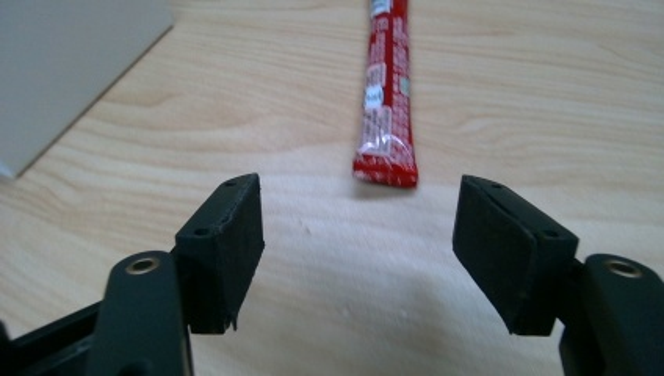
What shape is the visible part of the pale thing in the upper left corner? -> It looks flat with straight edges meeting at a corner.
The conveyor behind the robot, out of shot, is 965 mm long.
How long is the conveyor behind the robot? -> The conveyor is 965 mm long.
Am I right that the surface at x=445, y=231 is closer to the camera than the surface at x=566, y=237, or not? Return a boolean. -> False
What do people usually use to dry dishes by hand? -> A tea towel
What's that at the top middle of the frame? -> It's a narrow, shiny red packet with pale printing on it.
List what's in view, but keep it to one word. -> Packet
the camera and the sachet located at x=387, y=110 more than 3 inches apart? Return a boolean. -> True
